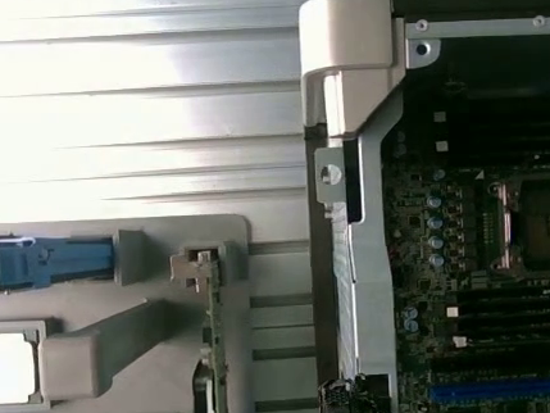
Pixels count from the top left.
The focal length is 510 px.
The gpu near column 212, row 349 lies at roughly 29.4 cm from the camera.
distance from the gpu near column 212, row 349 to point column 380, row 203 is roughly 13.9 cm
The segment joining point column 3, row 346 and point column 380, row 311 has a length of 29.1 cm.
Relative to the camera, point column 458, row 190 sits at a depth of 35.1 cm.
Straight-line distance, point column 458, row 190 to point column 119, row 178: 24.8 cm.
